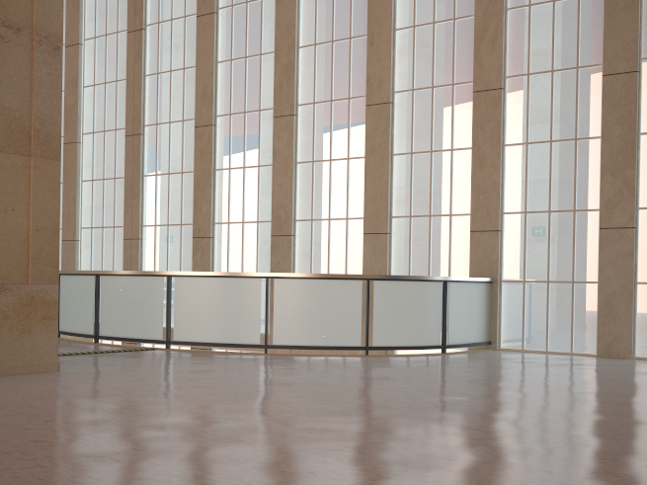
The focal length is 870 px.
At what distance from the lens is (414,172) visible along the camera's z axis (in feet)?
76.1

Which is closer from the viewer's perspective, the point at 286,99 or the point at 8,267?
the point at 8,267

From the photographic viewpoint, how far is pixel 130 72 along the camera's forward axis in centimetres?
3003

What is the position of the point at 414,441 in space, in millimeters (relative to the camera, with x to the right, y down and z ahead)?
(902, 1971, 8566)

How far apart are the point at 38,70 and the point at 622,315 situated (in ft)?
43.3

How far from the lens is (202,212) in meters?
27.7

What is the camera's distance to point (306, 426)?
9.38 m

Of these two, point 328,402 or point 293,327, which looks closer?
point 328,402

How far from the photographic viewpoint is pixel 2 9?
1409cm

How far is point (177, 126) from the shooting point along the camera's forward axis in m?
28.7

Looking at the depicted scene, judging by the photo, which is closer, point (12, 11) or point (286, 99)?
point (12, 11)

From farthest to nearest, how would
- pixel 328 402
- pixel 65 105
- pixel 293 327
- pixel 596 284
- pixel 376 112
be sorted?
pixel 65 105 → pixel 376 112 → pixel 596 284 → pixel 293 327 → pixel 328 402

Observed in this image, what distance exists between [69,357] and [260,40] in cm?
1291

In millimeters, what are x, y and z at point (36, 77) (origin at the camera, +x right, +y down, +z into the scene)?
(-4669, -2671, 14504)

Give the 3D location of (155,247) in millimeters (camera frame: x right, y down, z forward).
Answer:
(-5550, 177, 29100)

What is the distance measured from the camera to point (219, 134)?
90.5 ft

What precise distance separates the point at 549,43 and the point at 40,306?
13401 millimetres

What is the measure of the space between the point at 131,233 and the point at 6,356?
15.9m

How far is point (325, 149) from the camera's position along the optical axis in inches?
986

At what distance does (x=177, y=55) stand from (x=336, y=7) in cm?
643

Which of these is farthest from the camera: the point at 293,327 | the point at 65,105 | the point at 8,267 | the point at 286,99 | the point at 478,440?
the point at 65,105

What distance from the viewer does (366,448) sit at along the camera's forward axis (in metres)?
8.11

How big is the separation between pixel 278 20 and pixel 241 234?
643cm
